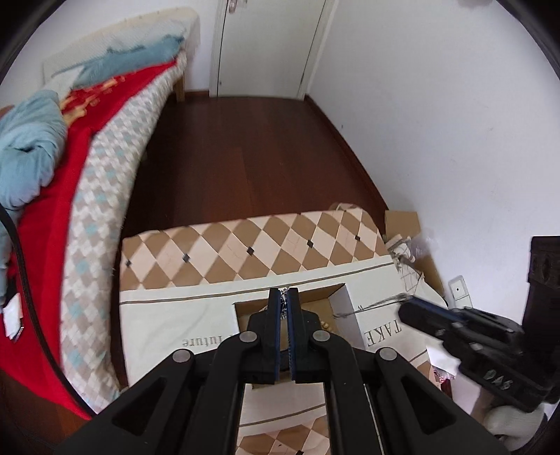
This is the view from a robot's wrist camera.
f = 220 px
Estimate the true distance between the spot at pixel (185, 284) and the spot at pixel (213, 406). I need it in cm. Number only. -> 32.6
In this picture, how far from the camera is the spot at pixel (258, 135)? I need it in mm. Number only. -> 1352
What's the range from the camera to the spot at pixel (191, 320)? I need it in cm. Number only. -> 30.9
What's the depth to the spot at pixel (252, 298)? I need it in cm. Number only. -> 35.1
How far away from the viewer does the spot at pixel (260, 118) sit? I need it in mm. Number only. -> 1494
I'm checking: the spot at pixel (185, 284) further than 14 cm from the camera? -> yes
